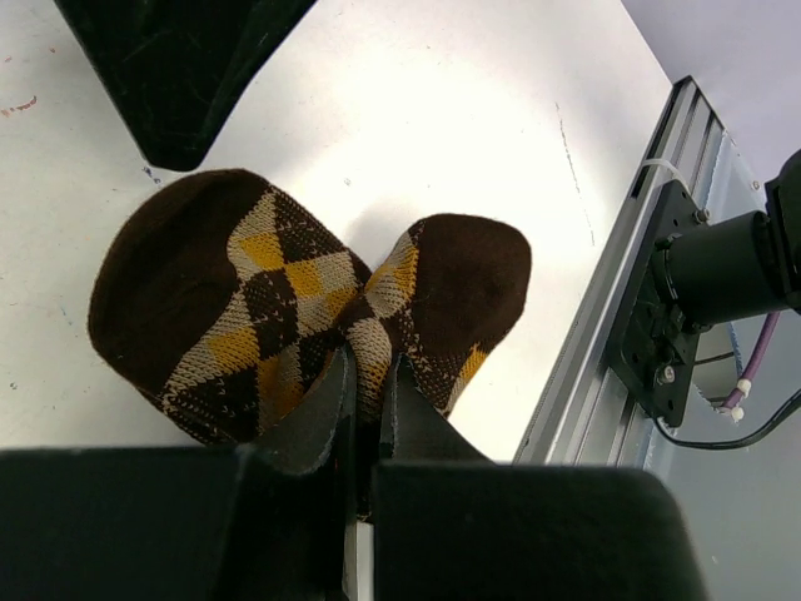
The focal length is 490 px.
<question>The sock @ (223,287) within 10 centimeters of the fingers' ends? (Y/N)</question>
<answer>Y</answer>
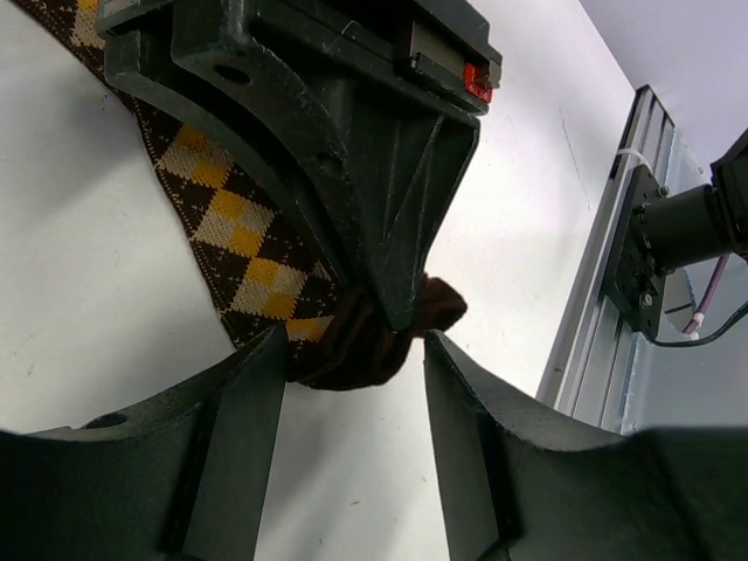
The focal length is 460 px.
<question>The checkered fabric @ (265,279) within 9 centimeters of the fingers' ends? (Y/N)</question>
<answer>Y</answer>
